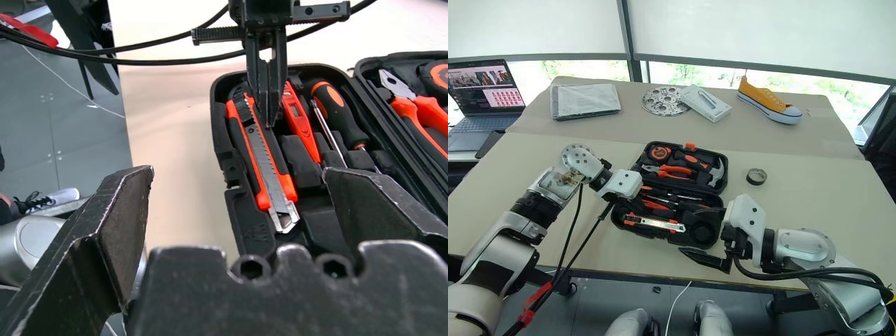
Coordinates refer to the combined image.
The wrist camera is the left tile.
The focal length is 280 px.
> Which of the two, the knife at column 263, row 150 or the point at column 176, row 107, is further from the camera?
the point at column 176, row 107
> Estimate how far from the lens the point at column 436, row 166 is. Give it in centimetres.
about 20 cm
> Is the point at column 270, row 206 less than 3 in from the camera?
no
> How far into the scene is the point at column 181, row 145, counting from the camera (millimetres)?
about 254 mm
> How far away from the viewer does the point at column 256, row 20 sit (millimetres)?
about 197 mm
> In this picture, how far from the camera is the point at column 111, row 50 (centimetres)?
about 32 cm
